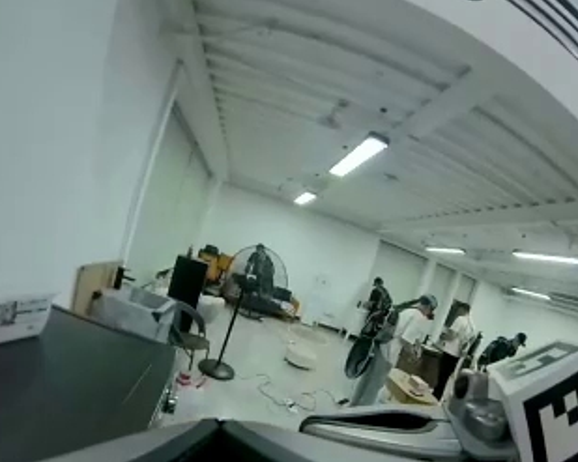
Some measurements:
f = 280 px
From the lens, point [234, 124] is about 371 cm away.
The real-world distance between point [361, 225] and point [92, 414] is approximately 528 cm.
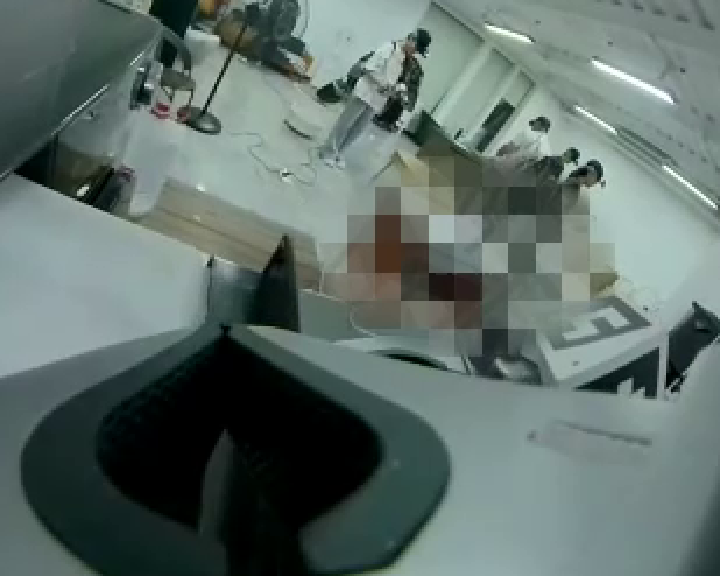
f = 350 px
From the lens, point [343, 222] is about 274 cm away.
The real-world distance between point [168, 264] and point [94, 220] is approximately 6 cm.
